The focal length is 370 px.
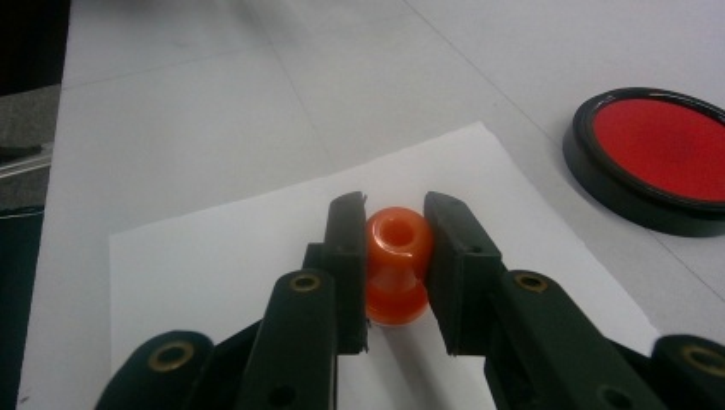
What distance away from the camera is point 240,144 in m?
0.159

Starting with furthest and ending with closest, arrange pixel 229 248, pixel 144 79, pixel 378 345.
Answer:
pixel 144 79 → pixel 229 248 → pixel 378 345

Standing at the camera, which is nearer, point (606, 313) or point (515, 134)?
point (606, 313)

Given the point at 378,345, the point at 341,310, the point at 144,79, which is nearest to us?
the point at 341,310

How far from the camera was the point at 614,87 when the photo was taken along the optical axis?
180mm

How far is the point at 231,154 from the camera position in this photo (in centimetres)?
15.6

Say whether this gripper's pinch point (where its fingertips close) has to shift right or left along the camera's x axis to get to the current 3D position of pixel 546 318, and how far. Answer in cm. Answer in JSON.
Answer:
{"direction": "right", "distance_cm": 2.0}

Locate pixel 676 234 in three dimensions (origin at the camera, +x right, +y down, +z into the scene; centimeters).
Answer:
(10.9, 1.0, 12.7)

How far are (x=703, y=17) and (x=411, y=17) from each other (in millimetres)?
172

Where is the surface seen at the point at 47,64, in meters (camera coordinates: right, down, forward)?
(-0.931, -0.421, 1.093)

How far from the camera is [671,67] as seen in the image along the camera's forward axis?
189 mm

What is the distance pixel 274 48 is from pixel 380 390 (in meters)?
0.179

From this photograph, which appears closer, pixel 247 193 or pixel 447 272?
pixel 447 272

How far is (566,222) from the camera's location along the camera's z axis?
0.435ft

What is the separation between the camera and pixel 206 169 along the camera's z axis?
15.0cm

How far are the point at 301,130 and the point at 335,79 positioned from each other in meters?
0.040

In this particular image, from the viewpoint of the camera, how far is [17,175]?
3.540 feet

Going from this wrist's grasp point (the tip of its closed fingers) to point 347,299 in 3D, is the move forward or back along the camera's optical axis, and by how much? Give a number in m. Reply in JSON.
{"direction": "back", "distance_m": 0.038}

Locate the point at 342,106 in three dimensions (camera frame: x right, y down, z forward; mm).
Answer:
(-8, -46, 173)

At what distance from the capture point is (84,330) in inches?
4.41

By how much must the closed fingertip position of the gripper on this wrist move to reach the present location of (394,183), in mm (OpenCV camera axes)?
(4, -17, 31)

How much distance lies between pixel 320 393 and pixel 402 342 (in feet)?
0.216

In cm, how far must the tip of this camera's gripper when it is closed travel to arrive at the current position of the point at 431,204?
1.9

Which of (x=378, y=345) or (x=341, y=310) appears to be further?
(x=378, y=345)

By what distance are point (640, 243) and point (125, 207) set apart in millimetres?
186

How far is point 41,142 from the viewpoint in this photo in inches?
45.49

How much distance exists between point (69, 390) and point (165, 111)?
0.119 meters
